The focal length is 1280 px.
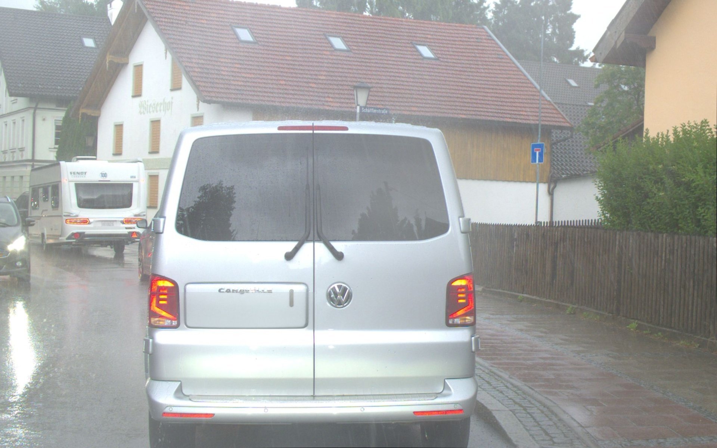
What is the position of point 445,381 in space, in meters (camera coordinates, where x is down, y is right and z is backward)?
(0.83, 0.46, -6.57)

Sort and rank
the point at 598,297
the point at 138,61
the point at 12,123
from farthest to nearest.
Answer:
the point at 12,123
the point at 138,61
the point at 598,297

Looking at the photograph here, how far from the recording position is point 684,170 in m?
13.5

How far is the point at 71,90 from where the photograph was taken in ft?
221

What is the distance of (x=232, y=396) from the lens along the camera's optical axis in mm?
6501

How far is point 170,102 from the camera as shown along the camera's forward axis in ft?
161

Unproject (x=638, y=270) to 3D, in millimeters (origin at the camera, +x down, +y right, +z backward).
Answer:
(585, 3228, -14648)

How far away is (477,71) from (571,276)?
114 ft

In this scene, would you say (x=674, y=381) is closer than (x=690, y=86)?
Yes

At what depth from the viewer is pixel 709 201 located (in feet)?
43.3

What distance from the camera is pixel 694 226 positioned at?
13398 millimetres

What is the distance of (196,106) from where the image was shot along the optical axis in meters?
46.8

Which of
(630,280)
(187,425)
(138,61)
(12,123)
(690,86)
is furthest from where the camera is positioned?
(12,123)

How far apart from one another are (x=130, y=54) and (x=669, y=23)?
34.3 m

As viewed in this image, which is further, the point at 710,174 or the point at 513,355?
the point at 710,174

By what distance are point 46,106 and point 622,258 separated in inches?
2219

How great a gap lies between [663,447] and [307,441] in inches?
94.0

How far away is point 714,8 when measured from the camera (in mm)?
19443

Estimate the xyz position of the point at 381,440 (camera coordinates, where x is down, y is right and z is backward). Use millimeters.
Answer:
(1122, 130, -6538)

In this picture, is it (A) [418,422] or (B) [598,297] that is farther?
(B) [598,297]

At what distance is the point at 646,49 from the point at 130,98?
3479cm

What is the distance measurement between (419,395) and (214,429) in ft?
3.49

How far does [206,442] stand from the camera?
258 inches
